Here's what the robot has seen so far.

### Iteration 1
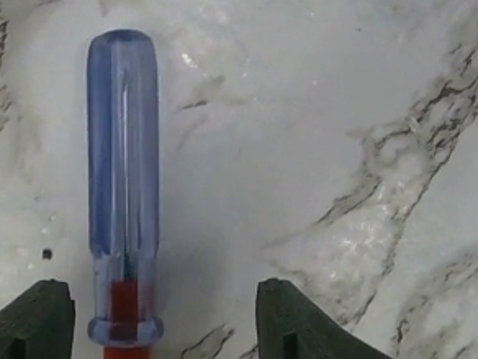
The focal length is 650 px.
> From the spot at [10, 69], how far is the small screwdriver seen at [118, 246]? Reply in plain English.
Looks like 5.8 centimetres.

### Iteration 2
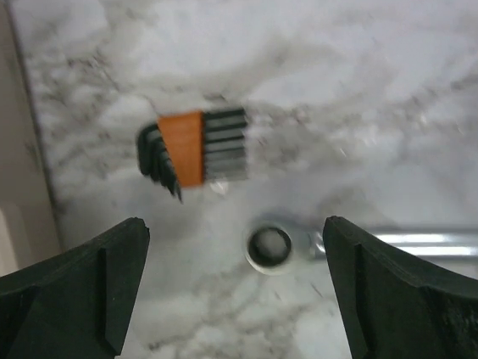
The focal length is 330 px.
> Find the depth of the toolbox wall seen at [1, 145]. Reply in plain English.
I'd say 21.6 centimetres.
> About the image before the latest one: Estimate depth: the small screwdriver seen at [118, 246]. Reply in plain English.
It's about 16.9 centimetres away.
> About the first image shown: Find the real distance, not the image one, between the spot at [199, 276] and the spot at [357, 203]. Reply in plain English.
Looks like 5.0 centimetres.
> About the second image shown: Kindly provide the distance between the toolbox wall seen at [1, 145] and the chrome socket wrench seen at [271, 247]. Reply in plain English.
18.7 centimetres
